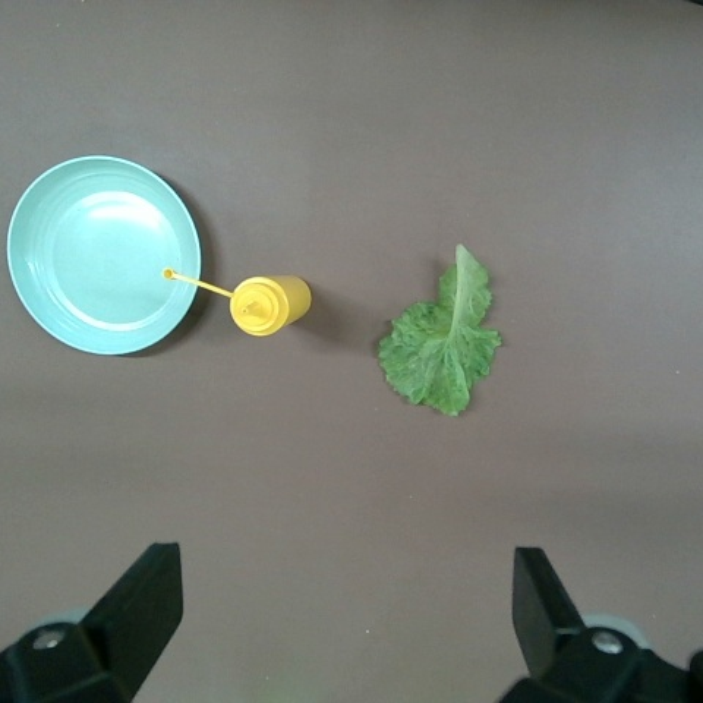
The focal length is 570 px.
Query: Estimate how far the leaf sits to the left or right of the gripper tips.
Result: 6.3cm to the right
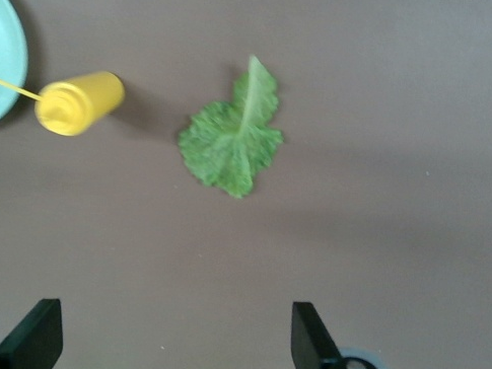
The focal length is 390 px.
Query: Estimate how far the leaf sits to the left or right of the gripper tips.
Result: 4.0cm to the right
